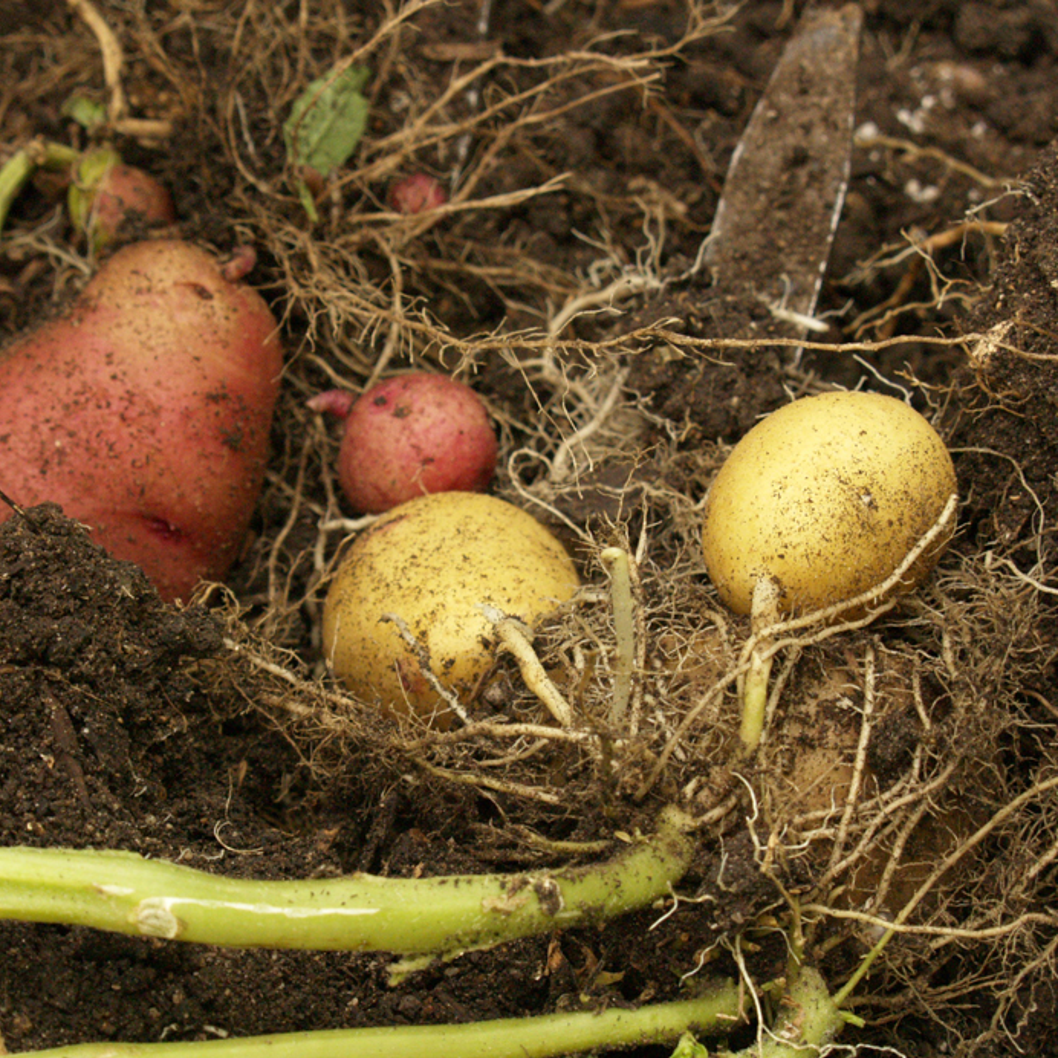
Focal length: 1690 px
Q: closer to camera: the yellow potato at (436, 597) or the green shoot at (6, 197)?
A: The yellow potato sits closer.
Q: How far away does the red potato at (124, 418) sit from the point where this was shot?
A: The camera is 41.8 cm from the red potato at (124, 418).
Q: What is the depth value of pixel (220, 103)?
A: The camera is 44.7 cm from pixel (220, 103).
Q: Distance of pixel (408, 196) from the lens?
A: Its depth is about 46.0 cm.
